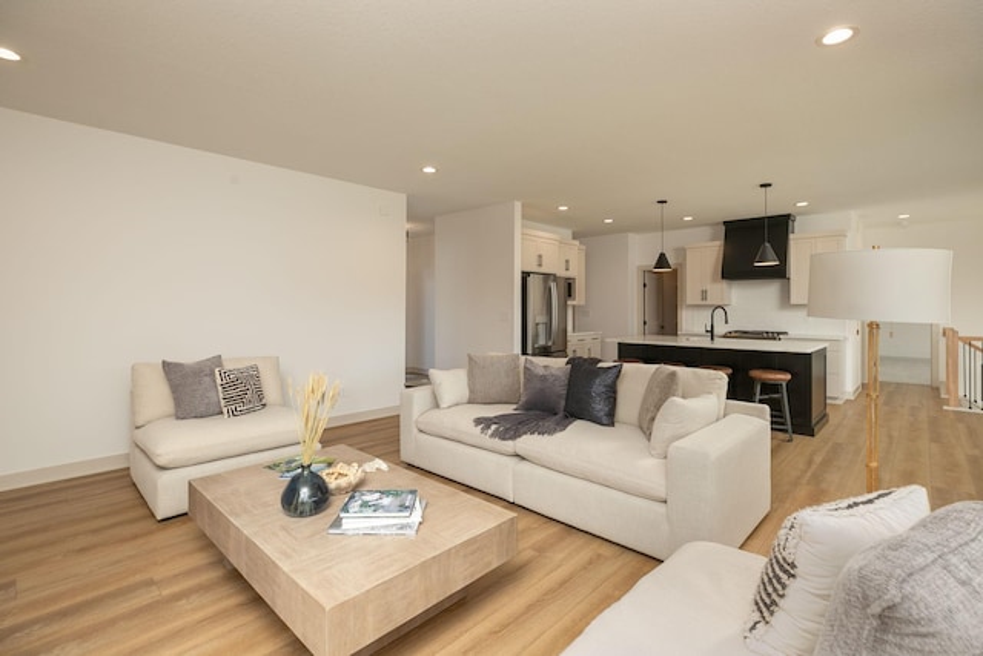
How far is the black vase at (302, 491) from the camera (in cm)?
202.9
